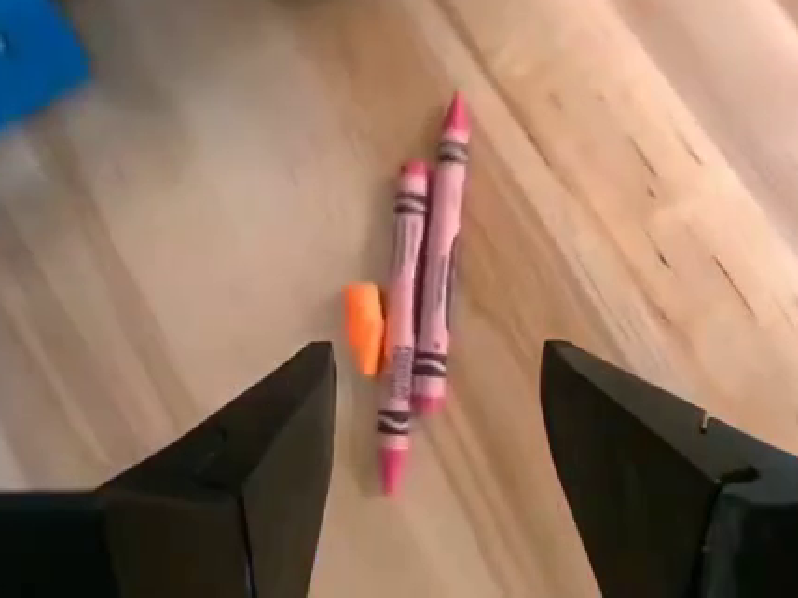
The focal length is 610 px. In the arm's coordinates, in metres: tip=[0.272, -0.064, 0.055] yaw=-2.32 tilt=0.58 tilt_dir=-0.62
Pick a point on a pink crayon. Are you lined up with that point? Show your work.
Pink crayon: at (429, 367)
Spot straight below the gripper: (446, 374)
Gap right in the image ≈ -0.004 m
Gap up in the image ≈ 0.002 m
Image right, in the arm's axes = (cos(yaw), sin(yaw)) = (cos(-2.32), sin(-2.32)) = (-0.681, -0.732)
Image up, in the arm's axes = (-sin(yaw), cos(yaw)) = (0.732, -0.681)
Move = gap right × image right + gap up × image up = -0.004 × (-0.681, -0.732) + 0.002 × (0.732, -0.681) = (0.004, 0.002) m
Target = tip + move = (0.272, -0.064) + (0.004, 0.002) = (0.276, -0.062) m
Length of the move = √(0.004² + 0.002²) = 0.004 m
Lined up (within 0.02 m)? 0.004 < 0.02, so yes
